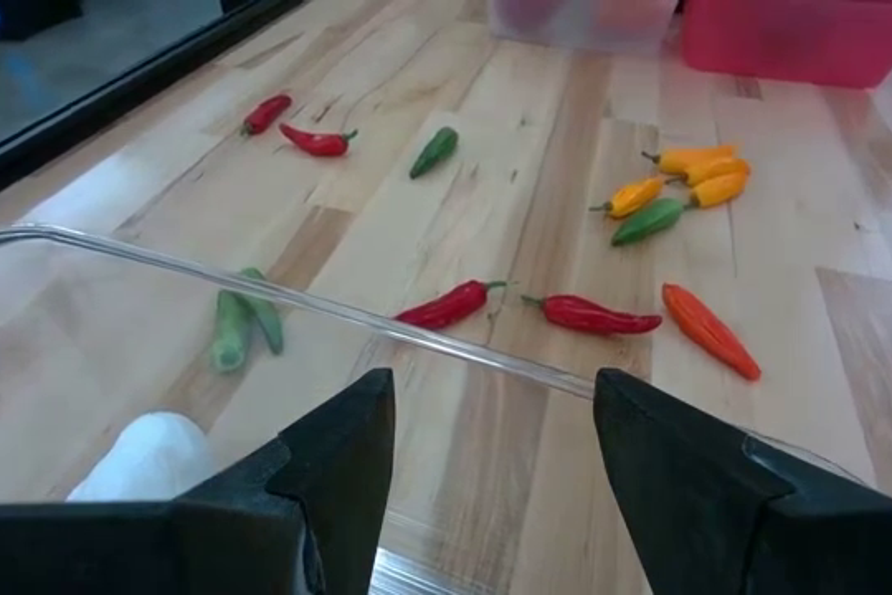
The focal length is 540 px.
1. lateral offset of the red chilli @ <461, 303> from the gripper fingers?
Left: 0.3 centimeters
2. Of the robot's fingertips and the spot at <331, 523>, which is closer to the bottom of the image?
The spot at <331, 523>
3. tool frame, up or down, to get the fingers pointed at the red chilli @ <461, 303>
Down
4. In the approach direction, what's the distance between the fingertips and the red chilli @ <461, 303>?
15.0 centimeters
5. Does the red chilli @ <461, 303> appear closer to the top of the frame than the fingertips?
Yes
